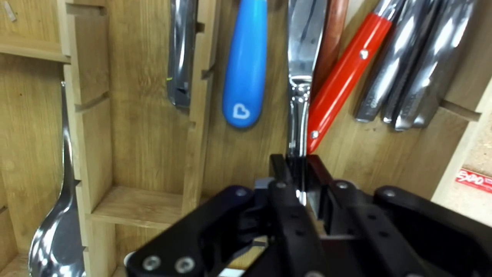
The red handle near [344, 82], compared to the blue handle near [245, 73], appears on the right side in the image.
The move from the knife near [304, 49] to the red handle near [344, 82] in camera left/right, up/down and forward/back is 0.02 m right, 0.02 m down and 0.01 m forward.
